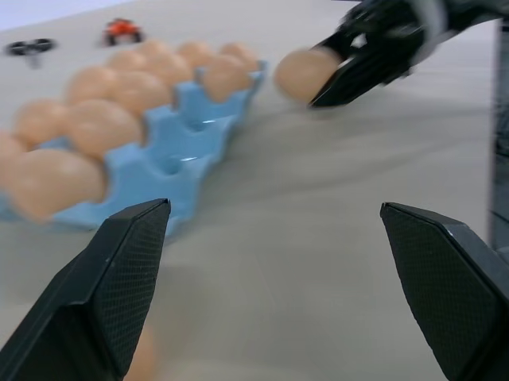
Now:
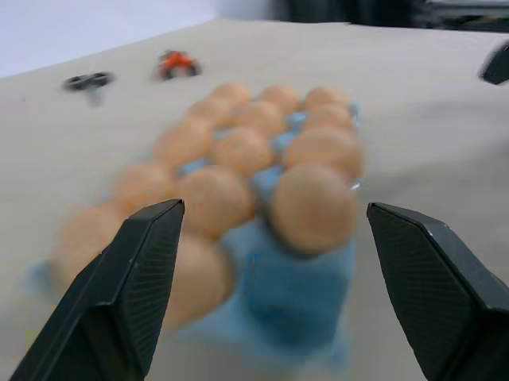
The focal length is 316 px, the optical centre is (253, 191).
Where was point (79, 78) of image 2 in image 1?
[20, 44]
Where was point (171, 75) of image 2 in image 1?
[115, 42]
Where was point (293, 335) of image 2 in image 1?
moved
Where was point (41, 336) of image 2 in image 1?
on the gripper
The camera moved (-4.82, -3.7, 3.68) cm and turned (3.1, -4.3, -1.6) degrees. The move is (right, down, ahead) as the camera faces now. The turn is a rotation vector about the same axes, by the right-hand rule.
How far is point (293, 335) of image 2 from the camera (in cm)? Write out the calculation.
Same point in image 1: it moved, so can't triangulate
Depth: about 11.7 cm
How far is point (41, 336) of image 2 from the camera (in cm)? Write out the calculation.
Same point in image 1: it moves with the camera, so can't triangulate
Depth: about 5.5 cm
